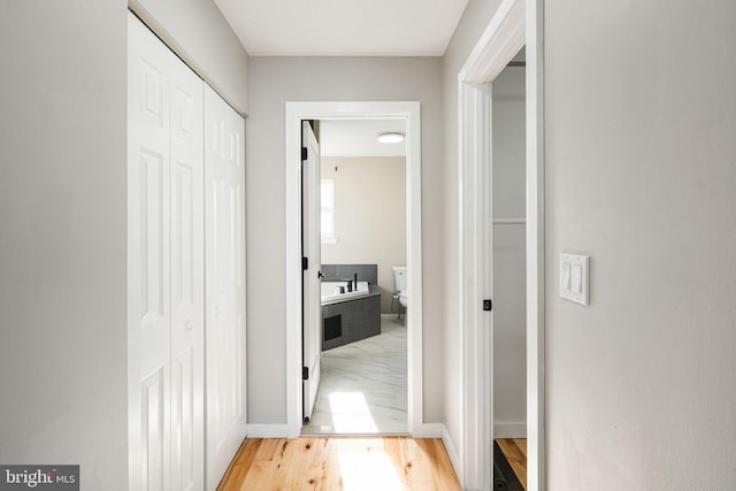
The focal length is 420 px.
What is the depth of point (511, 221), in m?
2.627
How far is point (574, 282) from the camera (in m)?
0.997
